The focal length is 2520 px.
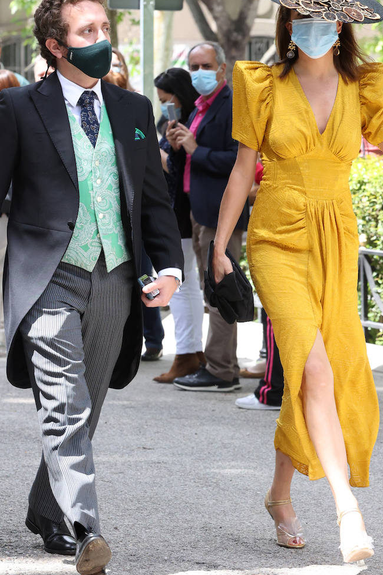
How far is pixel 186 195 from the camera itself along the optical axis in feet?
53.3

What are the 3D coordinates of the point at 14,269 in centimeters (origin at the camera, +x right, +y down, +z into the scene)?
(-59, -6, 838)

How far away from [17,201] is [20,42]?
194 feet

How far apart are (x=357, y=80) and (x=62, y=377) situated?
6.21ft

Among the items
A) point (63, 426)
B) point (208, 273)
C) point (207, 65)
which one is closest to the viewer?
point (63, 426)

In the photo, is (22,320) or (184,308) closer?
(22,320)

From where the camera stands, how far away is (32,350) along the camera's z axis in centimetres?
828

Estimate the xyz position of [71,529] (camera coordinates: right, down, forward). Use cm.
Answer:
(-45, 91, 945)

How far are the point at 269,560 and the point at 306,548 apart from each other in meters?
0.36

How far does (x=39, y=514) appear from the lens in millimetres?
8956

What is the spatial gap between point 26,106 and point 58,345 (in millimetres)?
802

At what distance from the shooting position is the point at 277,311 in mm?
8906

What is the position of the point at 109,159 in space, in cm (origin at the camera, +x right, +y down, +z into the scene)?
(-27, -43, 843)

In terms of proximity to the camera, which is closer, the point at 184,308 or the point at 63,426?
the point at 63,426

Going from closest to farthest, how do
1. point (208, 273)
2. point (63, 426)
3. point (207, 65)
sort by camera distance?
point (63, 426) < point (208, 273) < point (207, 65)

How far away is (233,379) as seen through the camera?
630 inches

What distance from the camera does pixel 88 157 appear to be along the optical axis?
27.3ft

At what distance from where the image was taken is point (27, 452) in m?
12.3

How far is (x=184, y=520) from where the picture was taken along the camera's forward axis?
32.7 feet

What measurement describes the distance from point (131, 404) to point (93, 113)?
21.8 feet

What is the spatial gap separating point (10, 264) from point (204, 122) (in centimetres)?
720

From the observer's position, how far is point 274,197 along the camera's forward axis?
362 inches
